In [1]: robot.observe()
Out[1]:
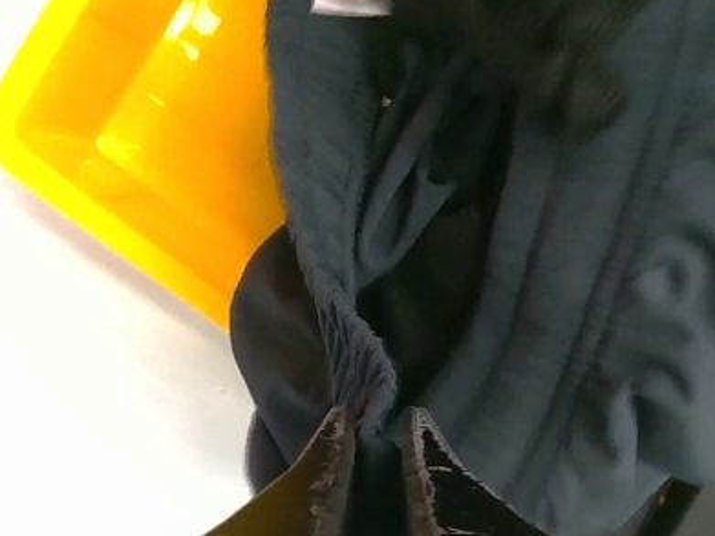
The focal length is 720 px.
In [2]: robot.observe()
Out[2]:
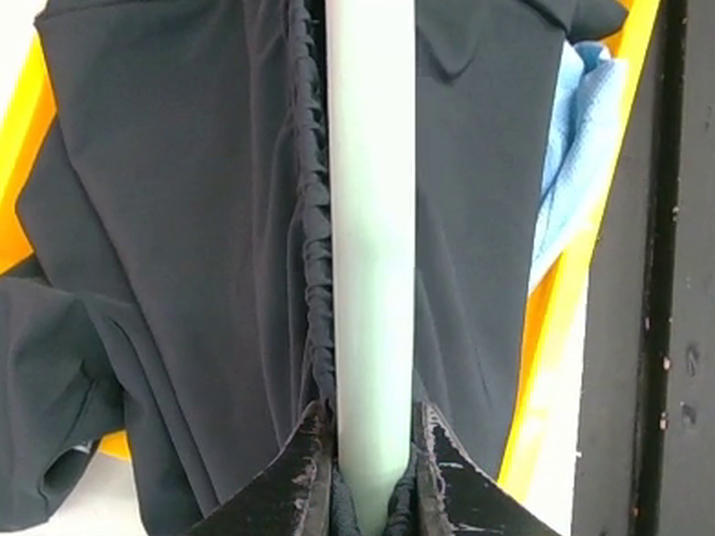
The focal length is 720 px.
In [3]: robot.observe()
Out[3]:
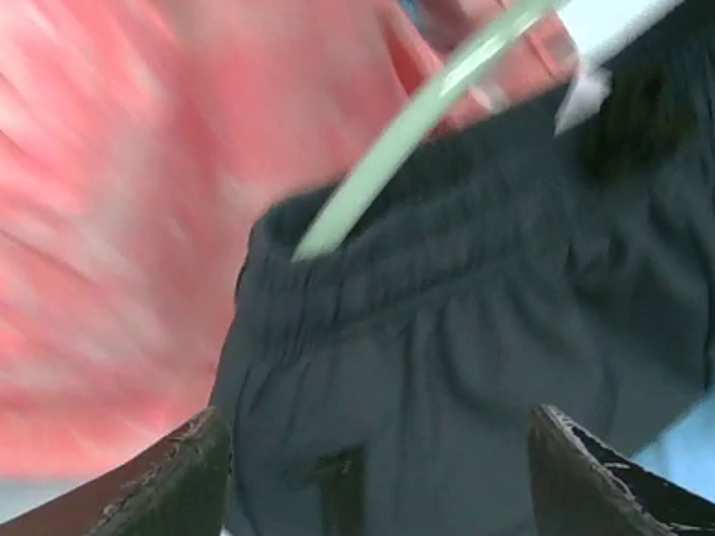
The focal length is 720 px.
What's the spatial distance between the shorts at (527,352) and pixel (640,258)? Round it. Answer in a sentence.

The estimated distance from pixel (640,258) to the shorts at (527,352) is 0.06 metres.

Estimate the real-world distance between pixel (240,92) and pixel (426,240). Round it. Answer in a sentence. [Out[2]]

The vector from pixel (240,92) to pixel (426,240) has a length of 0.08 metres.

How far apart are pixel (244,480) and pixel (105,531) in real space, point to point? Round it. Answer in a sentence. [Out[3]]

The distance from pixel (244,480) to pixel (105,531) is 0.17 metres.

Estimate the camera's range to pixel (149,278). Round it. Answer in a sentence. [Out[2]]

The range from the camera to pixel (149,278) is 0.24 metres.

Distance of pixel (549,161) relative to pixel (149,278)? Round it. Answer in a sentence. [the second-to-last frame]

In the real scene, pixel (149,278) and pixel (549,161) are separated by 0.15 metres, point to point.

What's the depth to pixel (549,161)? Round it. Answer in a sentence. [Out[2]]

Relative to the camera, pixel (549,161) sits at a depth of 0.28 metres.

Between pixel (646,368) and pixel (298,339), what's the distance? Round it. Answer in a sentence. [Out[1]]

Pixel (646,368) and pixel (298,339) are 0.09 metres apart.

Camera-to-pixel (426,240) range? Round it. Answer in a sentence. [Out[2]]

Pixel (426,240) has a depth from the camera of 0.21 metres.

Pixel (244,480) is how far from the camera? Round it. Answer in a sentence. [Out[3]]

From the lens, pixel (244,480) is about 0.25 metres away.

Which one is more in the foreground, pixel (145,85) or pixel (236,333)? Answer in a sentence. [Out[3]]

Looking at pixel (145,85) and pixel (236,333), what sits nearer the lens is pixel (236,333).

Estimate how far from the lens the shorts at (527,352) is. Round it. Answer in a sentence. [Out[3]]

Measured from the camera, the shorts at (527,352) are 0.25 metres away.

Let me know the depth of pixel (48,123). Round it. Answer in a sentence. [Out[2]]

Pixel (48,123) sits 0.31 metres from the camera.

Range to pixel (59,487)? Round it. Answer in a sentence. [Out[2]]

The camera depth at pixel (59,487) is 0.25 metres.

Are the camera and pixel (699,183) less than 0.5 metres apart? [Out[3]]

Yes.

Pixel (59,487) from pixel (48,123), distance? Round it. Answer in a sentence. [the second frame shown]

The actual distance between pixel (59,487) and pixel (48,123) is close to 0.15 metres.

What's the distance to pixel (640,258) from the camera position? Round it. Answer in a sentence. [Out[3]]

Pixel (640,258) is at a depth of 0.27 metres.

